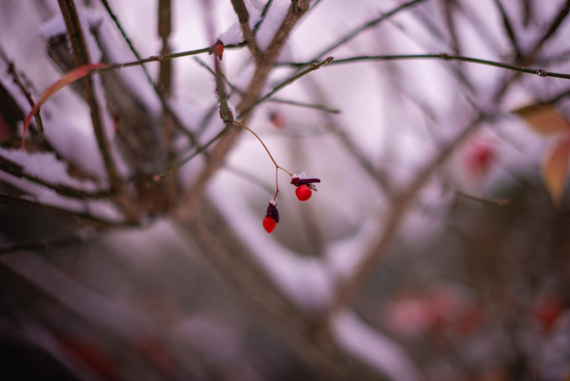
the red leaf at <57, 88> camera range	13.0 cm
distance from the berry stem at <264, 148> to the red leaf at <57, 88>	7.8 cm
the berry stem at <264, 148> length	3.0 cm
